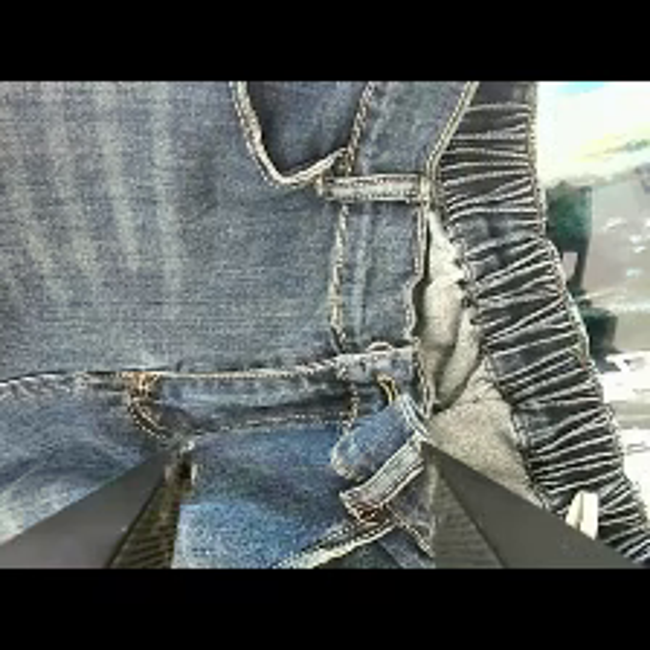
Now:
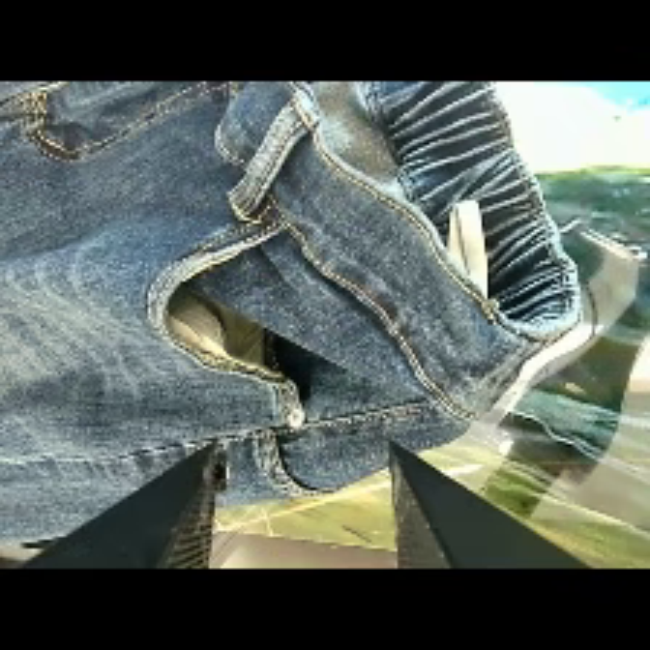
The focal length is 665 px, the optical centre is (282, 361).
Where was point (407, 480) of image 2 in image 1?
on the gripper
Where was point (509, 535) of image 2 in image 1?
on the gripper
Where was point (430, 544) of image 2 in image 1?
on the gripper
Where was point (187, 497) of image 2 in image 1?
on the gripper
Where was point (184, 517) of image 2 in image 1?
on the gripper
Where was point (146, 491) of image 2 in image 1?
on the gripper
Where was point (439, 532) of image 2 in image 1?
on the gripper
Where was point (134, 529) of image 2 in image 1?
on the gripper
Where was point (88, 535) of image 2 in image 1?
on the gripper
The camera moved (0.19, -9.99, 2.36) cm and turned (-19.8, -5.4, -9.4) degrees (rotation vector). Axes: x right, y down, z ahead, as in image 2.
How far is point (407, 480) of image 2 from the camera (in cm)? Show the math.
Match in image 1: it moves with the camera, so can't triangulate
Estimated depth ~ 16.7 cm
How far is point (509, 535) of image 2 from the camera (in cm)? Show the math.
Match in image 1: it moves with the camera, so can't triangulate
Estimated depth ~ 13.4 cm
